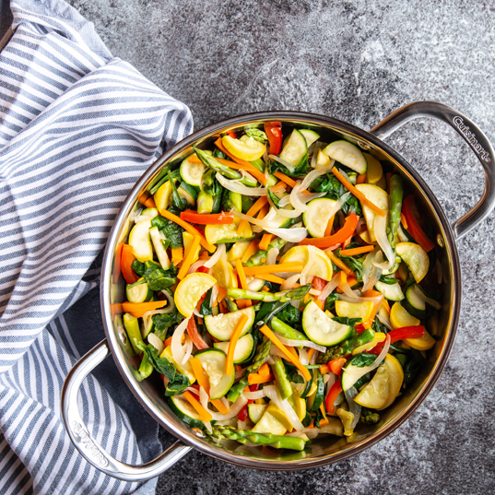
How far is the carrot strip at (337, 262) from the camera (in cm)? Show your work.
Opposite edges: (326, 250), (352, 275)
Actual span: about 3.4 cm
Span in the image = sqrt((352 - 326)^2 + (275 - 250)^2) = 36 px
Focal length: about 1050 px
Depth = focal length * actual span / span in the image = 1050 * 3.4 / 36 = 99.2 cm
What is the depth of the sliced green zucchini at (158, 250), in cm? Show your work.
Opposite edges: (151, 227), (167, 269)
Actual span: about 4.2 cm
Span in the image = sqrt((167 - 151)^2 + (269 - 227)^2) = 45 px
Depth = focal length * actual span / span in the image = 1050 * 4.2 / 45 = 98.0 cm
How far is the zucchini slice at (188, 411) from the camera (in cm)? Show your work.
Opposite edges: (171, 396), (200, 428)
Actual span: about 4.0 cm
Span in the image = sqrt((200 - 171)^2 + (428 - 396)^2) = 43 px
Depth = focal length * actual span / span in the image = 1050 * 4.0 / 43 = 97.7 cm
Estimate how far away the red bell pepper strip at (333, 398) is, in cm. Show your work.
Opposite edges: (339, 378), (327, 412)
Actual span: about 3.4 cm
Span in the image = sqrt((339 - 327)^2 + (412 - 378)^2) = 36 px
Depth = focal length * actual span / span in the image = 1050 * 3.4 / 36 = 99.2 cm
